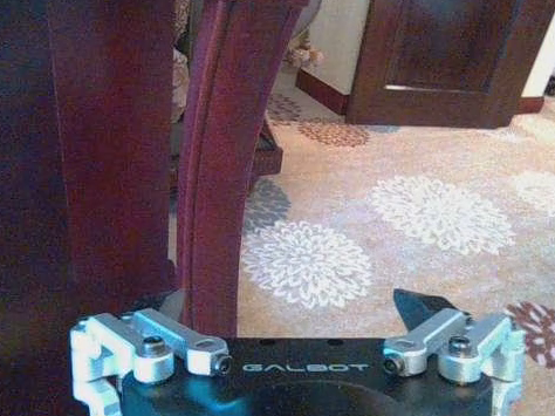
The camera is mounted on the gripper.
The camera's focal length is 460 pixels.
the surface at (546, 266) z-depth:
1.2 meters
lens-to-surface at (520, 116) distance:
2.4 meters
range to the surface at (79, 140):
0.7 meters
farther item, the surface at (32, 232) vs the surface at (500, 183):
the surface at (500, 183)
the surface at (539, 75) camera depth:
2.4 meters
